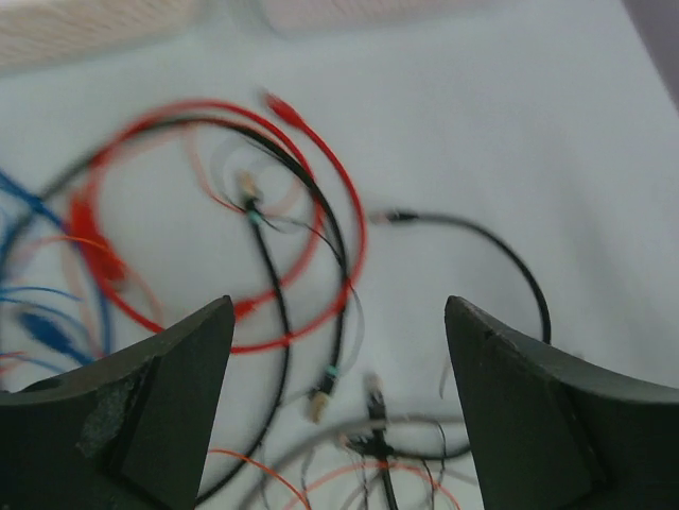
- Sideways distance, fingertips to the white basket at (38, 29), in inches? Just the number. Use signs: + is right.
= -8.1
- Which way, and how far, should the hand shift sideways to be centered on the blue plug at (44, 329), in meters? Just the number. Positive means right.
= -0.201
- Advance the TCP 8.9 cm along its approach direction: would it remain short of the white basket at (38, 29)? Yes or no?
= Yes
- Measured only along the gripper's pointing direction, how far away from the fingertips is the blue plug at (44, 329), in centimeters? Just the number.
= 5.9
